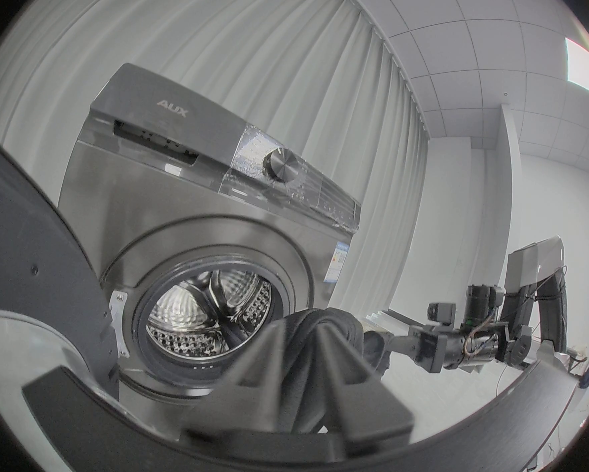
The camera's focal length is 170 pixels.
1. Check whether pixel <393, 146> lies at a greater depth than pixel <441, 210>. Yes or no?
No.
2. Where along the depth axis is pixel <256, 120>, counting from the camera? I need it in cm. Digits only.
70.3
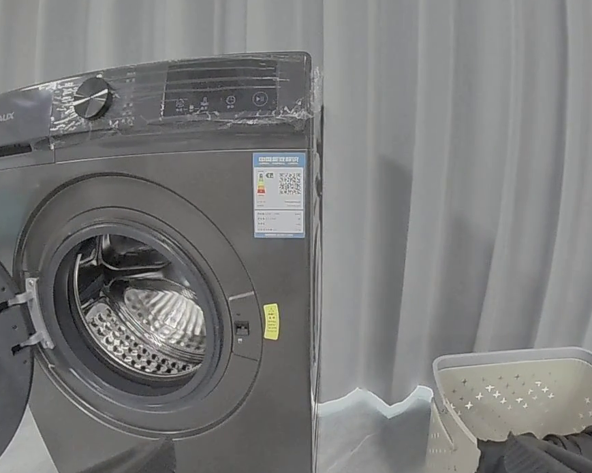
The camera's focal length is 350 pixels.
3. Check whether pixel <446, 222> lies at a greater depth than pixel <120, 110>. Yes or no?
Yes.
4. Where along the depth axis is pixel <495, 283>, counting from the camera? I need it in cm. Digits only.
85.2
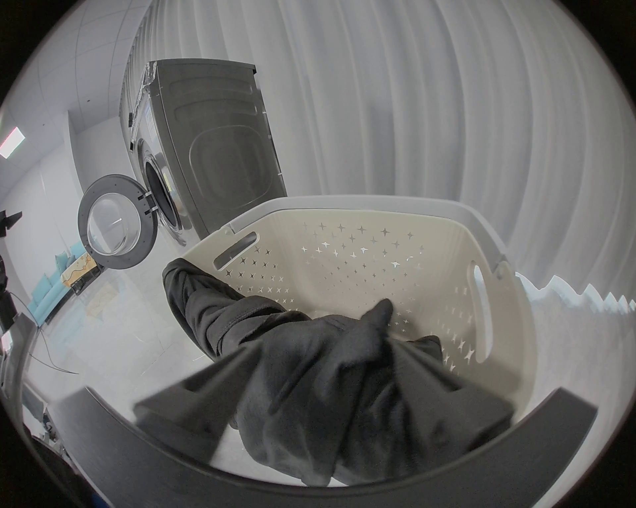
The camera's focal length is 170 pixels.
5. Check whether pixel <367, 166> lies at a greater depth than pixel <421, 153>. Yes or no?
Yes.
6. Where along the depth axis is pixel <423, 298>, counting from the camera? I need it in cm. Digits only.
29.1
